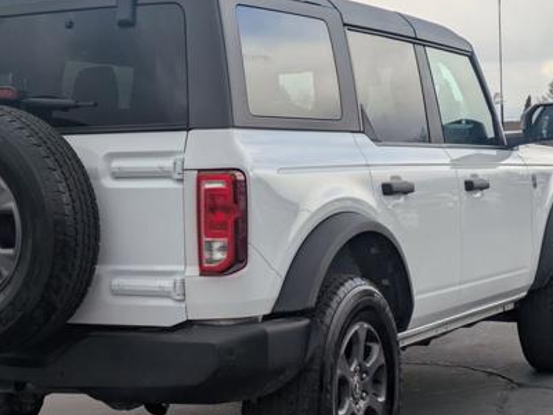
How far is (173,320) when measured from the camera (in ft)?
12.7

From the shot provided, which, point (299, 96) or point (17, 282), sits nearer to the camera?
point (17, 282)

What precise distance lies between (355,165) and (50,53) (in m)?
1.32

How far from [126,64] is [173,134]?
15.3 inches

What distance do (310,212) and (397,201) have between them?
0.81m

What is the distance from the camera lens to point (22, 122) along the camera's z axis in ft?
12.5

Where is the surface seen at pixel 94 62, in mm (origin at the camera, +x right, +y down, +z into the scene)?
(-689, -547, 4184)

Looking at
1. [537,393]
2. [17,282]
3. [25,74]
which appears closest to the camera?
[17,282]

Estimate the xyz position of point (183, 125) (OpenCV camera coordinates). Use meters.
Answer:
(-0.33, -0.29, 3.93)

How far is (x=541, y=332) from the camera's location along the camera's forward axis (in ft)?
22.0

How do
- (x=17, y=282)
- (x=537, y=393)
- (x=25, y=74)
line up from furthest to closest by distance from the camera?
(x=537, y=393)
(x=25, y=74)
(x=17, y=282)

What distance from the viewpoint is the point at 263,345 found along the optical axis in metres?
3.86

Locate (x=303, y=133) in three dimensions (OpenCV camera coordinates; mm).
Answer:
(106, -291, 4366)

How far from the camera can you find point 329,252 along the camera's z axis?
13.7ft

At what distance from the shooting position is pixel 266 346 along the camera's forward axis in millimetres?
3862

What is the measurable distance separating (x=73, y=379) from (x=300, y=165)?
3.80 ft

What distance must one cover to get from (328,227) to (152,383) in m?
0.96

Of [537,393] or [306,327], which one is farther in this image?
[537,393]

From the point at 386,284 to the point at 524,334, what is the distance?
6.93 feet

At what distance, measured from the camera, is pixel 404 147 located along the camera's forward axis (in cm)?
517

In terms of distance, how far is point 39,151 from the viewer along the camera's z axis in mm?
3737

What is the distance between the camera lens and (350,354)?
4458mm
